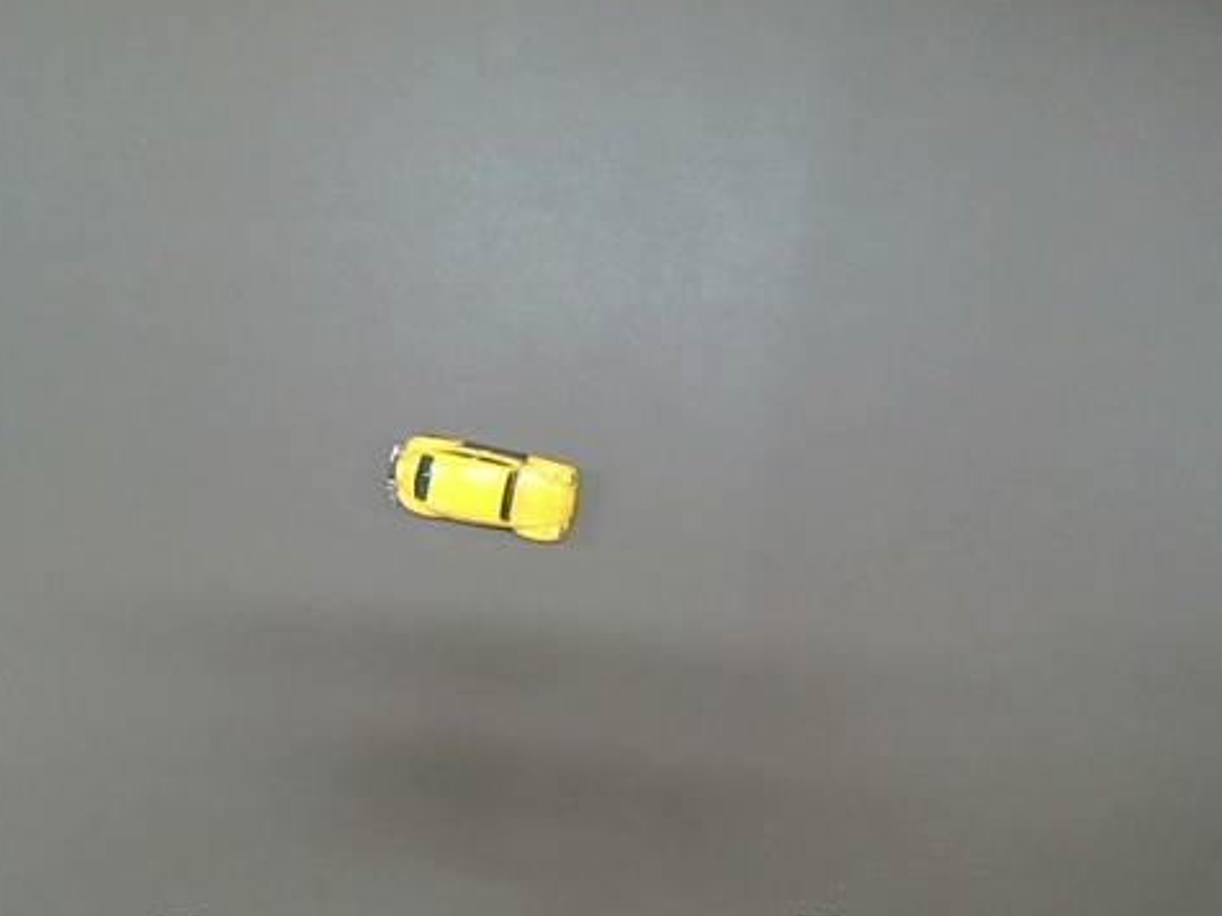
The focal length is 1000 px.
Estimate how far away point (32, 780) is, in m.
0.628
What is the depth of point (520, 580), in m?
0.603
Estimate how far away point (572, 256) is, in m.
0.569
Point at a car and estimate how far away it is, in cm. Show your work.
Location: (441, 479)
Endpoints: (390, 466), (574, 506)
Size in pixels = √((574 - 390)² + (506 - 466)²) = 188 px
True size ≈ 10.8 cm
Depth = focal length × true size / size in pixels = 1000 × 10.8 / 188 = 57.4 cm
